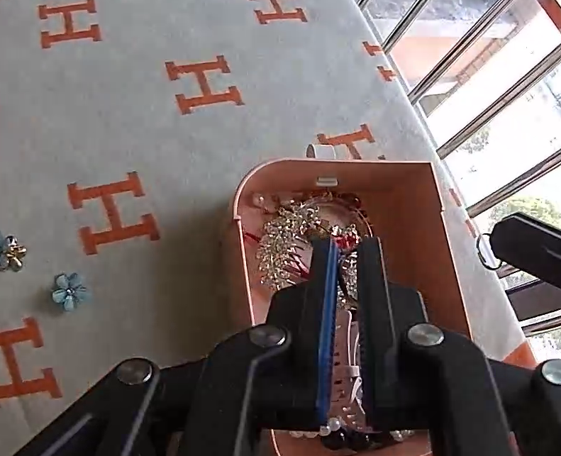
Which is the more distant of the spot at [384, 332] and the spot at [260, 215]? Use a full sentence.
Between the spot at [384, 332] and the spot at [260, 215], the more distant from the lens is the spot at [260, 215].
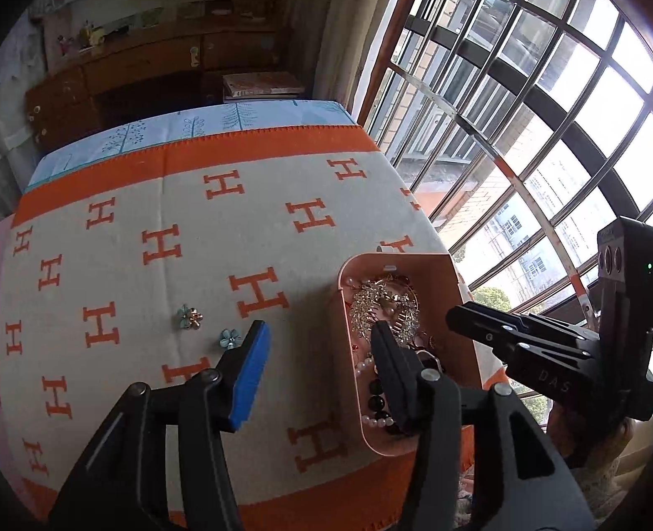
Which is the more distant of the spot at [203, 65] and the spot at [488, 356]? Use a full sentence.
Between the spot at [203, 65] and the spot at [488, 356], the more distant from the lens is the spot at [203, 65].
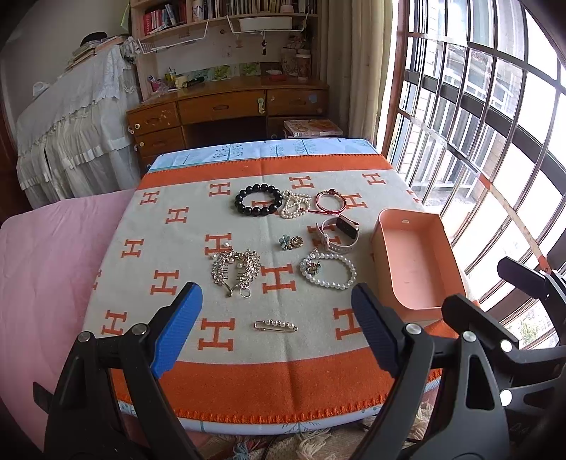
Which is the more distant of the spot at [225, 229] and the spot at [455, 139]? Use a full sentence.
Between the spot at [225, 229] and the spot at [455, 139], the more distant from the lens is the spot at [455, 139].
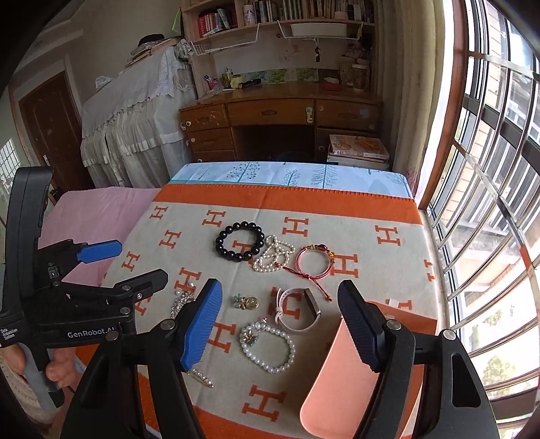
Which is the more distant of the spot at [110, 176] and the spot at [225, 351]? Use a full sentence.
Between the spot at [110, 176] and the spot at [225, 351], the more distant from the lens is the spot at [110, 176].
